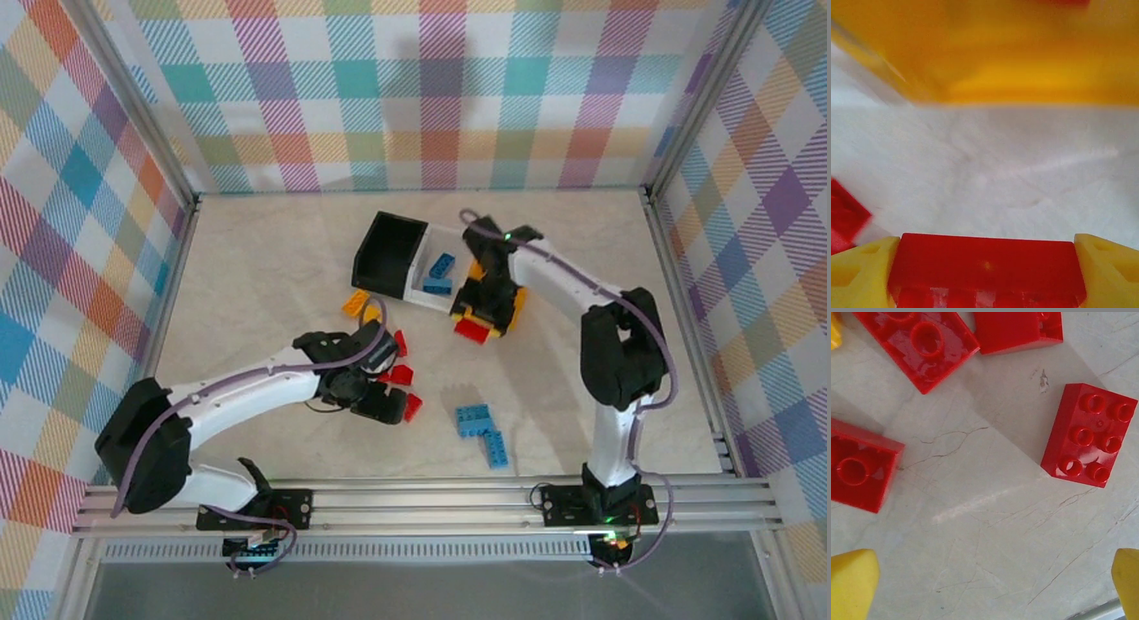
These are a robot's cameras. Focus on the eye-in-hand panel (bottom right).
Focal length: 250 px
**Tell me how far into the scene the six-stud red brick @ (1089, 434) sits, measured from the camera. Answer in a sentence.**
The camera sees the six-stud red brick @ (1089, 434) at a depth of 120 mm.

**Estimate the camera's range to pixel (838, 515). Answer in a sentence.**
Pixel (838, 515) appears at a camera distance of 141 mm.

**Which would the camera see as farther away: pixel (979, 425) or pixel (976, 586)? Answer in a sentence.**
Out of pixel (979, 425) and pixel (976, 586), the one further from the camera is pixel (976, 586).

